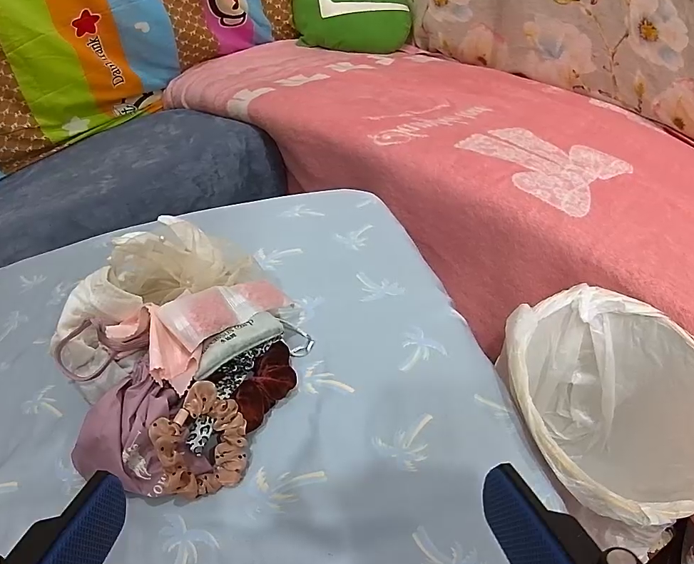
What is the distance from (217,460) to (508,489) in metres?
0.217

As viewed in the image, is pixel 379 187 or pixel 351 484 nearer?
pixel 351 484

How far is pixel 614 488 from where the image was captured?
42.7 centimetres

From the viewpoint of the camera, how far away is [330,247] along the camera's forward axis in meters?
0.477

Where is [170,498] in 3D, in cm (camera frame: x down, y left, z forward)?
(14.5, 11.9, 25.2)

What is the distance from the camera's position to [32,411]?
304mm

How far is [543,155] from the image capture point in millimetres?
586

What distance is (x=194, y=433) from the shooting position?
257 mm

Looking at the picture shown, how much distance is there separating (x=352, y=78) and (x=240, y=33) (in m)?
0.428

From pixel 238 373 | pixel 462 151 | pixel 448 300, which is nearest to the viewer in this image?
pixel 238 373

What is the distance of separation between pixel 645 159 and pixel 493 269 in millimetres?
415

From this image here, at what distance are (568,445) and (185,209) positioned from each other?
730 mm

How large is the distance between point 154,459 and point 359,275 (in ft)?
0.876

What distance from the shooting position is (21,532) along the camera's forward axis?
0.708ft

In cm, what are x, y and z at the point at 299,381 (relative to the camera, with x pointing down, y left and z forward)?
(7.8, 3.7, 33.6)

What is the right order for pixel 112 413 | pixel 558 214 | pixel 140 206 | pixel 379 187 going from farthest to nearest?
pixel 140 206 → pixel 379 187 → pixel 558 214 → pixel 112 413

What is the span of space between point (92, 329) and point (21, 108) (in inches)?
31.80

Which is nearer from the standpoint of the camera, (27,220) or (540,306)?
(540,306)

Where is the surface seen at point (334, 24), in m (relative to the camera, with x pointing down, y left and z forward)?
(-0.755, 0.017, 1.122)

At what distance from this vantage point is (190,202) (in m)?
0.762

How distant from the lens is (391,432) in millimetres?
300

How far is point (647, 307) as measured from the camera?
0.378 meters
